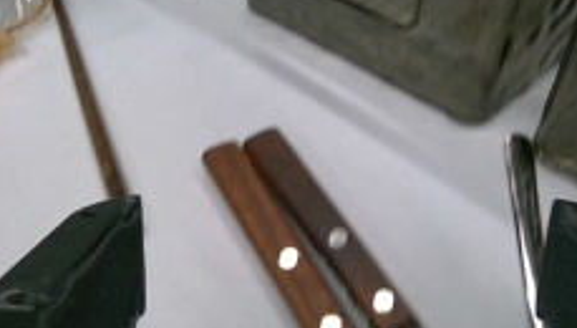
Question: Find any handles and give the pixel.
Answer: (285, 256)

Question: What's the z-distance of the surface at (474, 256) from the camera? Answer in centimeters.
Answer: 17.8

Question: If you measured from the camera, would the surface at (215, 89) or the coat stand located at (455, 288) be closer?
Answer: Can't see any coat stand

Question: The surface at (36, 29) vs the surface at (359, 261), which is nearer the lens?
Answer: surface at (359, 261)

